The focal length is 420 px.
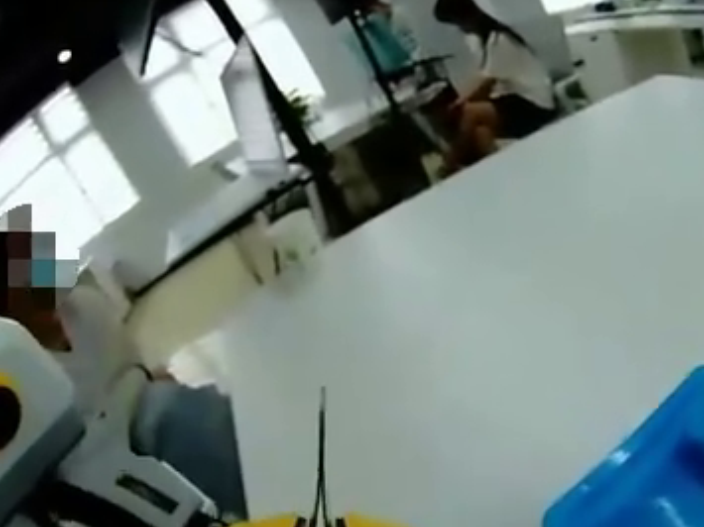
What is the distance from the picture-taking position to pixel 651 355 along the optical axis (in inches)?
9.13

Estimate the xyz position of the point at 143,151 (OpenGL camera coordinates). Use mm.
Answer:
(-2066, 1192, -3766)

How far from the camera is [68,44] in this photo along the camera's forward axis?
112.78 inches

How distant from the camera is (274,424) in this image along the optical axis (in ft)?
1.131

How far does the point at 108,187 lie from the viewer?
3.740 m

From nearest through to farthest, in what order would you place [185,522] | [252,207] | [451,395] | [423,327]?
[185,522]
[451,395]
[423,327]
[252,207]

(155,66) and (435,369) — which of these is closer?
(435,369)

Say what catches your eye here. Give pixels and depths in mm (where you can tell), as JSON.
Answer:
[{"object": "desk", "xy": [627, 262], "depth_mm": 322}, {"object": "tweezers", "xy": [320, 462]}]

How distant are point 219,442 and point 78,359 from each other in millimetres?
362

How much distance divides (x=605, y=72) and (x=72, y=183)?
16.042ft

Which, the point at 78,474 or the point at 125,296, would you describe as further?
the point at 125,296

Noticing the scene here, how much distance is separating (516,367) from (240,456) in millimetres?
240

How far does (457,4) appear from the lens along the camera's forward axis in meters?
1.676

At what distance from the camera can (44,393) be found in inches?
4.26

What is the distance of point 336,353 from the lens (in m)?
0.403

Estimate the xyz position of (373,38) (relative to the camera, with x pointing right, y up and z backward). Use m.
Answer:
(0.112, 0.984, -1.637)

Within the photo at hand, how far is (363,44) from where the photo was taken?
64.36 inches

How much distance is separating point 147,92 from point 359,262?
4089 millimetres
